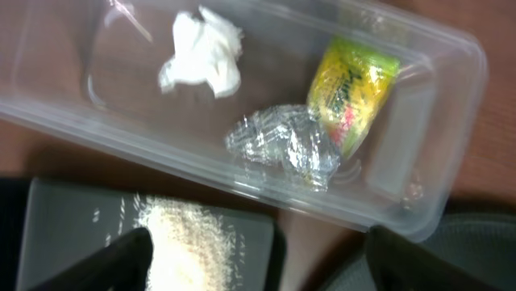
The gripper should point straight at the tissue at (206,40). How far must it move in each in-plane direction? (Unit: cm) left 4.4 centimeters, then up 5.6 centimeters
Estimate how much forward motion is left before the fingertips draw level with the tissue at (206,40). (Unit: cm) ~16.3 centimeters
